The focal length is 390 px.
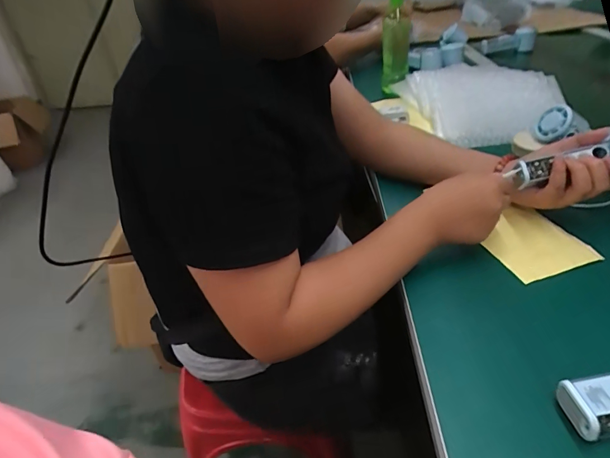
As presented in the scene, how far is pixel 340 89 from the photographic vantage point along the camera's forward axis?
56.8 cm

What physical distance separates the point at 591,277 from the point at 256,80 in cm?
41.0

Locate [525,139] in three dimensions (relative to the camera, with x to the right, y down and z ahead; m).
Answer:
(0.367, -0.149, 0.641)

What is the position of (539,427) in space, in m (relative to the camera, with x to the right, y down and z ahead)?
(0.186, 0.157, 0.306)

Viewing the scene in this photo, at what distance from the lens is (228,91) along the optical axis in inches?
9.14

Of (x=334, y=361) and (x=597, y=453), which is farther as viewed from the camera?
(x=334, y=361)

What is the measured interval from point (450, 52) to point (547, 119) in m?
0.49

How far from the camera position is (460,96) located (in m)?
0.73

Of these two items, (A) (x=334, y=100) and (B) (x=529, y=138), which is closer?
(A) (x=334, y=100)

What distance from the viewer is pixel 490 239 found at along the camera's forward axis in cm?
45.3

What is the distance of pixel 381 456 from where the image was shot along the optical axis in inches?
32.32

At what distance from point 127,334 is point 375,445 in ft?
2.22

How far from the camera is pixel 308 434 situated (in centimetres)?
60.8

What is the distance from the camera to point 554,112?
0.60 metres

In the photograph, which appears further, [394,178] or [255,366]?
[394,178]

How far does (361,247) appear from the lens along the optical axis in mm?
417

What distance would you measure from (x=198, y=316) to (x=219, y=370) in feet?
0.24

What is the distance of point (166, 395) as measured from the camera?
4.127 ft

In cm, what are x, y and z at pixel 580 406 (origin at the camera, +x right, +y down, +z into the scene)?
(20.4, 13.2, 28.7)

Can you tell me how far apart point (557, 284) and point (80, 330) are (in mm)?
1561

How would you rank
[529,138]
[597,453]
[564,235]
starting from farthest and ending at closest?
[529,138]
[564,235]
[597,453]

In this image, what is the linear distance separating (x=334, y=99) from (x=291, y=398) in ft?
1.42

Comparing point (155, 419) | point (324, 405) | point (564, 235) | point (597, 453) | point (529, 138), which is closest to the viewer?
point (597, 453)
